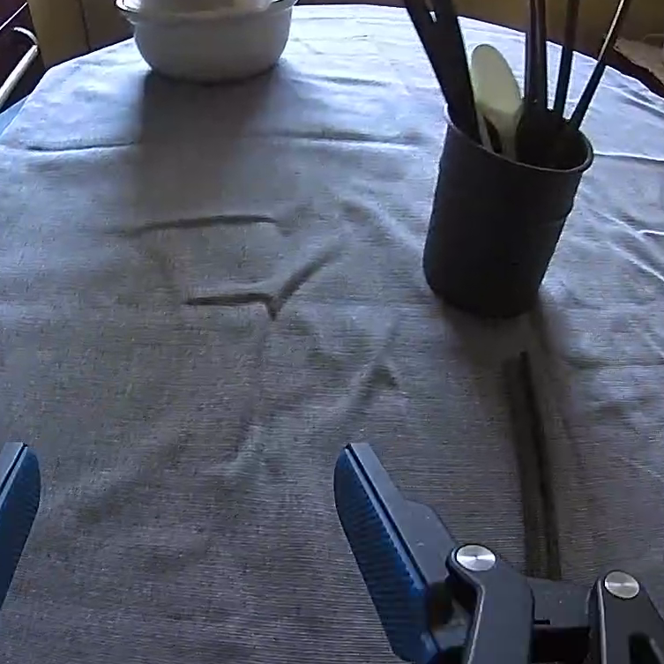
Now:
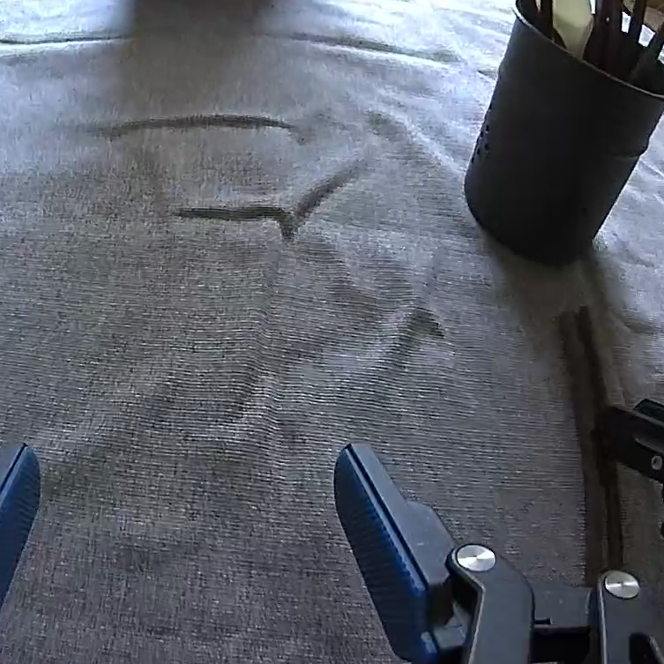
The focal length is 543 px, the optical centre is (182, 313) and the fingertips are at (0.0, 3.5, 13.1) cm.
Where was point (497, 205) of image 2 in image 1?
[445, 277]
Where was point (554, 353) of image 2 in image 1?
[497, 393]
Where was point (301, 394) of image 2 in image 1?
[283, 438]
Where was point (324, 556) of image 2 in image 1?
[302, 557]
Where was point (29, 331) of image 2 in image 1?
[72, 398]
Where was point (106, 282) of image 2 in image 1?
[130, 359]
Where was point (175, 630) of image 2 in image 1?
[189, 616]
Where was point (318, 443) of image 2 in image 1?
[296, 474]
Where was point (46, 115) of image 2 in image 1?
[74, 218]
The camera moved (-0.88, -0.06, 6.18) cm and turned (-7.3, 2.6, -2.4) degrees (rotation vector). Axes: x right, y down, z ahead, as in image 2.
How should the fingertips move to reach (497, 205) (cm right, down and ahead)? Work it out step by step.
Same point in image 1: (445, 277)
Lens distortion: too large to triangulate
Depth by eye ≈ 21.3 cm
Right of the camera ≈ 14.3 cm
Down from the camera ≈ -4.9 cm
Offset = (right, down, depth) - fingertips = (14.3, -4.9, 21.3) - (0.0, 3.5, 13.1) = (14.3, -8.4, 8.2) cm
If I closed now, would that point be between the fingertips? no
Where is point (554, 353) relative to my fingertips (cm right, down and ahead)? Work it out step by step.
Same point in image 1: (497, 393)
Lens distortion: too large to triangulate
Depth by eye ≈ 18.7 cm
Right of the camera ≈ 15.5 cm
Down from the camera ≈ 1.7 cm
Offset = (right, down, depth) - fingertips = (15.5, 1.7, 18.7) - (0.0, 3.5, 13.1) = (15.5, -1.8, 5.6) cm
If I closed now, would that point be between the fingertips? no
